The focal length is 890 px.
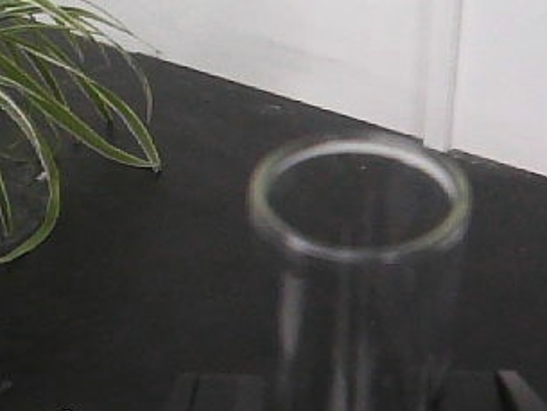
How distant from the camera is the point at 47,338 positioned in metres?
0.675

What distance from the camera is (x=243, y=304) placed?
0.699 meters

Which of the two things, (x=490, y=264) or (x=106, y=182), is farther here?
(x=106, y=182)

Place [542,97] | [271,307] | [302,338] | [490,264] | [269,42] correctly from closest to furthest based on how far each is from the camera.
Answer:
[302,338] < [271,307] < [490,264] < [542,97] < [269,42]

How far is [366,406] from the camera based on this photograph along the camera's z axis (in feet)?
0.299

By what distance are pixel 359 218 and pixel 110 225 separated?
2.387 ft

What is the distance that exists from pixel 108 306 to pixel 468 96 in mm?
409

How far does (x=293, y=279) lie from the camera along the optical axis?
8.6 centimetres

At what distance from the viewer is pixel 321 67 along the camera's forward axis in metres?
0.969

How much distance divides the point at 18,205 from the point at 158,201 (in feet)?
0.410

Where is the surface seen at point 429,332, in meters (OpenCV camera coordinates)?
(0.016, 0.013, 0.091)

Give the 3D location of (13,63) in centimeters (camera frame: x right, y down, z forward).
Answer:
(-22.0, -12.1, 77.7)

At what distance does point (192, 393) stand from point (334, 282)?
0.032 meters

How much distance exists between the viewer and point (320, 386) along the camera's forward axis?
3.57 inches

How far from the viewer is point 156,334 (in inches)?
26.54

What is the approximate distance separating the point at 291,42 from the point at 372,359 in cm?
91.2

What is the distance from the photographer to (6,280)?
0.736m

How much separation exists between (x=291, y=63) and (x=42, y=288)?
0.405 metres

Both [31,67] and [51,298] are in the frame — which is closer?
[51,298]

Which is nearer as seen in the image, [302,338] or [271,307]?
[302,338]

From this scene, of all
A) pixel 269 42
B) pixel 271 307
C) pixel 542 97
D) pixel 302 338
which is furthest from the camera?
pixel 269 42

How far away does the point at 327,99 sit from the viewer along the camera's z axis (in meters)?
0.985

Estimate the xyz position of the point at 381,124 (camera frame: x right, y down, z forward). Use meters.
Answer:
(0.116, -0.087, 0.947)
